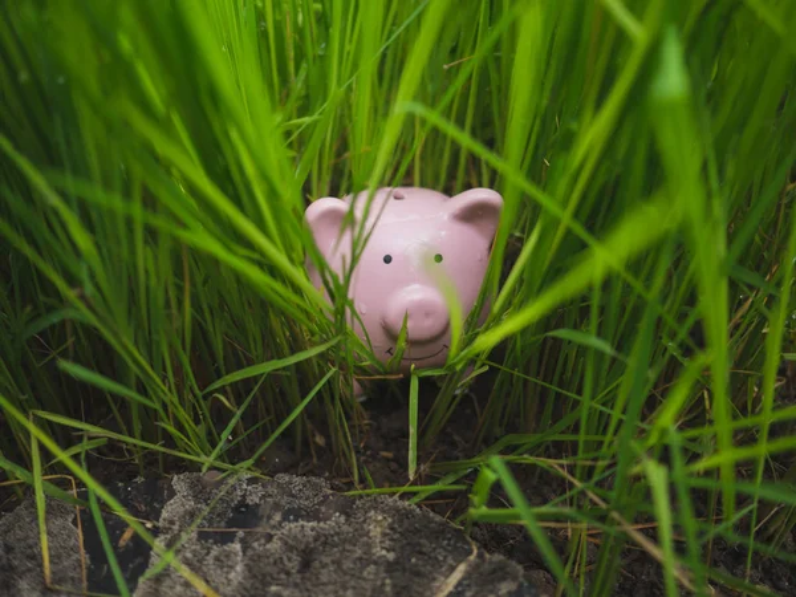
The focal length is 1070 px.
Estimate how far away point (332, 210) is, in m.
0.519
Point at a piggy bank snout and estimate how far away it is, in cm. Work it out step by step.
Position in the image: (417, 313)
Edges: (385, 313), (447, 315)
Size in the image = √((447 - 385)² + (315 - 313)²) = 62 px
Physical size ≈ 3.0 cm
Distance from the camera = focal length × physical size / size in the image = 1070 × 3.0 / 62 = 51.8 cm
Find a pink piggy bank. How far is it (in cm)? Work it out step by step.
Position in the image: (409, 264)
Edges: (358, 394), (435, 193)
Size in the image = √((435 - 358)² + (394 - 193)²) = 215 px
Physical size ≈ 10.5 cm
Distance from the camera = focal length × physical size / size in the image = 1070 × 10.5 / 215 = 52.3 cm
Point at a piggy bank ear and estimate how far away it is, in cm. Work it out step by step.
Position in the image: (325, 222)
Edges: (324, 254), (328, 197)
Size in the image = √((328 - 324)² + (254 - 197)²) = 57 px
Physical size ≈ 2.8 cm
Distance from the camera = focal length × physical size / size in the image = 1070 × 2.8 / 57 = 52.6 cm
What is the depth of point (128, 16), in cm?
36.6
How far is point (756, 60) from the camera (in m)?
0.390
